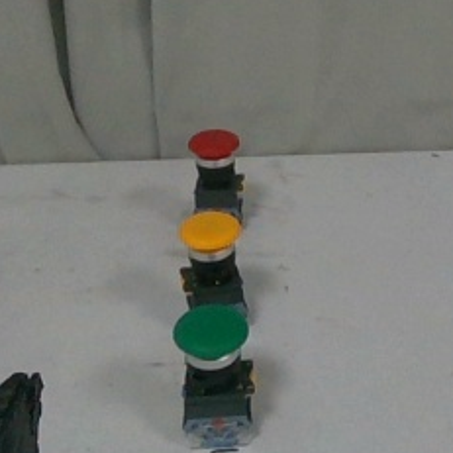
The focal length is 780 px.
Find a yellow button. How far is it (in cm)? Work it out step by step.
Location: (208, 232)
Edge pixels: (181, 232), (238, 232)
Span in the image = 238 - 181 = 57 px
True span ≈ 3.5 cm
Depth = focal length · true span / span in the image = 780 · 3.5 / 57 = 47.9 cm
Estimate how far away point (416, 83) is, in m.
0.669
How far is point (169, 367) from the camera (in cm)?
48.5
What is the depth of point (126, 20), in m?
0.626
